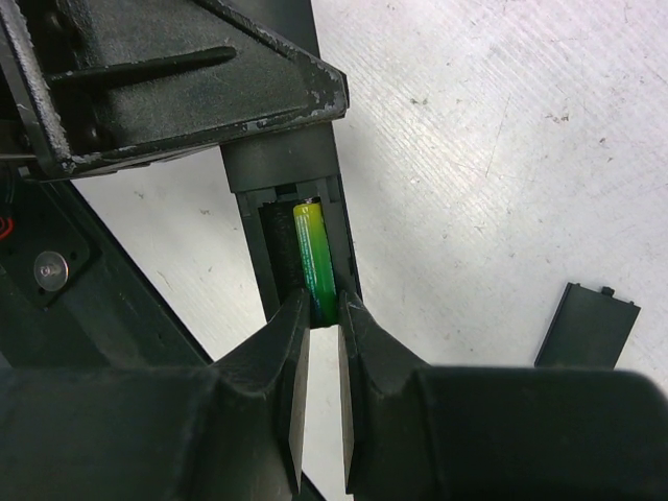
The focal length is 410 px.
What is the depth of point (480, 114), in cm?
24.1
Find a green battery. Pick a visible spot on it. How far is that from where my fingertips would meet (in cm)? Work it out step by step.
Where the fingertips would meet: pixel (323, 301), depth ≈ 14.9 cm
Green battery: pixel (311, 235), depth ≈ 13.9 cm
Ahead = object depth - fingertip depth = 13.9 - 14.9 = -1.0 cm
Right of the fingertips ≈ -0.4 cm
Down from the fingertips ≈ -2.3 cm
Straight-line distance = √(ahead² + right² + down²) = √((-1.0)² + (-0.4)² + (-2.3)²) = 2.5 cm
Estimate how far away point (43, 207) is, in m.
0.301
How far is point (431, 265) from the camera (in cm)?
25.1
